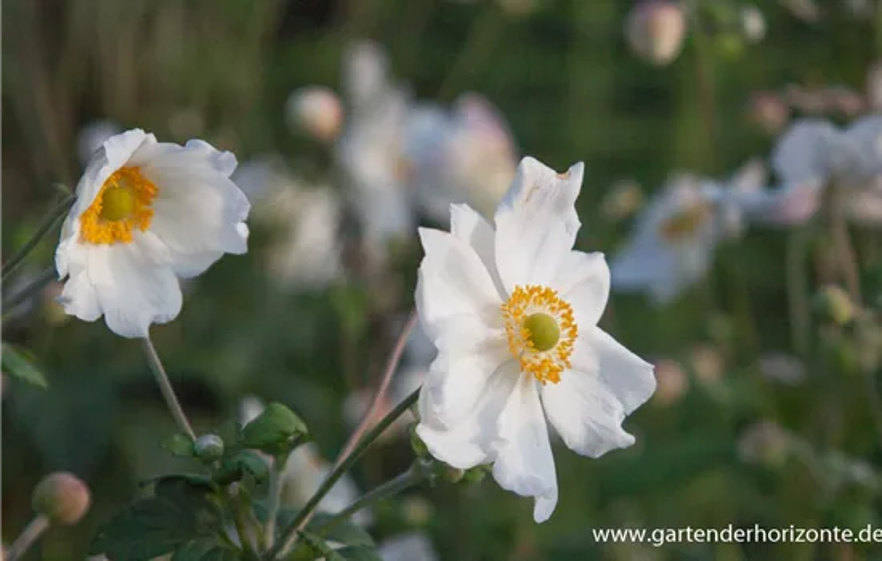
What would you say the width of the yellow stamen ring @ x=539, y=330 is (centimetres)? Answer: Just about 1.4cm.
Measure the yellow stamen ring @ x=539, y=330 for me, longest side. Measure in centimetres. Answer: My estimate is 2.0cm.
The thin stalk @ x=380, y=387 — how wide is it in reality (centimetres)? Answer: About 0.2cm.
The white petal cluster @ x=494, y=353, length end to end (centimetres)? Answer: Maybe 7.1cm.
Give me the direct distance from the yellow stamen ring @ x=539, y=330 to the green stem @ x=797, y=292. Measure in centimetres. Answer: Roughly 20.9cm.
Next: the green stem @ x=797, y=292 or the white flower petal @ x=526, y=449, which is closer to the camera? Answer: It looks like the white flower petal is nearer.
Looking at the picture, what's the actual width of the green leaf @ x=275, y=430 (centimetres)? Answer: My estimate is 1.2cm.
